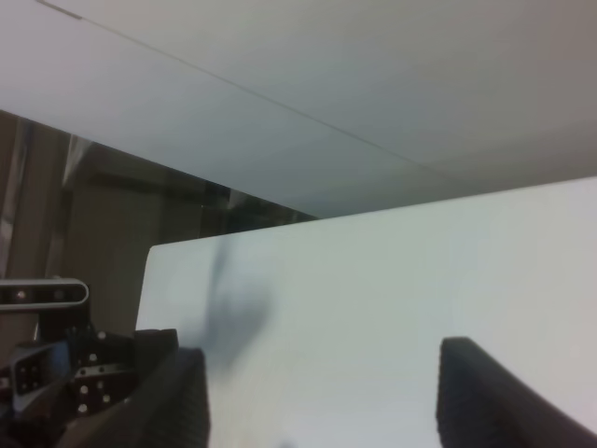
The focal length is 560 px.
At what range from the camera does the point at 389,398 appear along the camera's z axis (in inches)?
11.41

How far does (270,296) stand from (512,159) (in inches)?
8.00

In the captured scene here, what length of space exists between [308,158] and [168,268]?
28.8 cm

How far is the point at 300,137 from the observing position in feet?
1.42

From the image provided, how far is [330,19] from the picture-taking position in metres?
0.27

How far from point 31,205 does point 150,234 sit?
0.22 metres

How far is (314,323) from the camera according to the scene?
37.2cm

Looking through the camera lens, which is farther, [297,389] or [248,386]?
[248,386]

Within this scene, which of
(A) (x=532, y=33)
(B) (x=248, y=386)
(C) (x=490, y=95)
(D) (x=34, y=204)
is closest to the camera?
(A) (x=532, y=33)

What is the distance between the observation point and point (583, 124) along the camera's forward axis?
0.33m

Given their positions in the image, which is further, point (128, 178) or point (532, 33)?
point (128, 178)

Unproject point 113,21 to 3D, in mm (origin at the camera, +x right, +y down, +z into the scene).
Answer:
(-106, -119, 325)

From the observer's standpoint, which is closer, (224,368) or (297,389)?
(297,389)

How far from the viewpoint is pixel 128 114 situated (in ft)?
1.55

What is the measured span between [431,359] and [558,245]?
8.4 cm

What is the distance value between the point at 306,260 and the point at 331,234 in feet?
0.12

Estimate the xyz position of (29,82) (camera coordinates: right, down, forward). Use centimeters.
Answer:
(-22.1, -11.9, 46.7)

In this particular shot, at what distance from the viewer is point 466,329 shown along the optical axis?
0.25 m

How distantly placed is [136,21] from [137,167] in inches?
31.72

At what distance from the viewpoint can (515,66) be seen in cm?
28.5

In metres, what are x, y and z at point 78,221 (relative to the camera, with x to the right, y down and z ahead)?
(-0.413, -0.012, 1.070)

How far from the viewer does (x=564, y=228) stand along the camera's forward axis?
0.692 feet

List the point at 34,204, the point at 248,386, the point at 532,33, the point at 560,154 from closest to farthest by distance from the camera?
the point at 532,33
the point at 560,154
the point at 248,386
the point at 34,204
